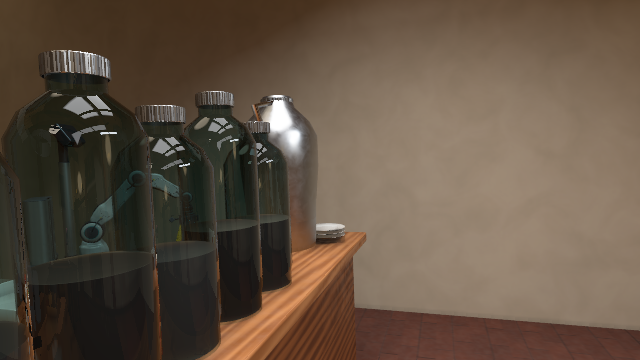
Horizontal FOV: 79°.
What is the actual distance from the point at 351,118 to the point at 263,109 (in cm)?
166.6

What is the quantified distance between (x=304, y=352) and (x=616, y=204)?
285.4 centimetres

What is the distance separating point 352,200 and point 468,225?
105.0 centimetres

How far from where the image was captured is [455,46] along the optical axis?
10.880 feet

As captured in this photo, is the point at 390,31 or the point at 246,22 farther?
the point at 246,22

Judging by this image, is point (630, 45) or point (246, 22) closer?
point (630, 45)

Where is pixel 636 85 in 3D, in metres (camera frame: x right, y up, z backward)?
(2.413, 0.720, -2.954)

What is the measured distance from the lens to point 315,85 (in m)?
3.708

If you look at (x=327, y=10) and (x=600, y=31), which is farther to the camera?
(x=327, y=10)

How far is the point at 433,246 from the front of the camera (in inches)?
137.06

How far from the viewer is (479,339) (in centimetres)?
300.8

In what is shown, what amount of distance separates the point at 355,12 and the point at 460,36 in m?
0.959

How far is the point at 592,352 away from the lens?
275.4 cm

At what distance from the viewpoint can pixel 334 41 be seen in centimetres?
362.5

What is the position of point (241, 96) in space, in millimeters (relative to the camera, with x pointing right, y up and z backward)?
(-800, 851, -3948)

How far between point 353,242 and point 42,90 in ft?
15.138

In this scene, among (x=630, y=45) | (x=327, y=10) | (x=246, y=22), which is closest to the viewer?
(x=630, y=45)

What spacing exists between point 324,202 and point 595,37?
2.592 meters

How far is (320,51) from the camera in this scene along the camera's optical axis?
3.672 meters

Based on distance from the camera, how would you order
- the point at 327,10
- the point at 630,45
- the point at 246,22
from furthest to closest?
the point at 246,22 → the point at 327,10 → the point at 630,45

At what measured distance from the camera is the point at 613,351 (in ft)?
9.046

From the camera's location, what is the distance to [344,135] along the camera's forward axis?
365.6cm

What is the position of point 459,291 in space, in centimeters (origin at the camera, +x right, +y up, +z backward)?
(123.9, -99.0, -344.0)
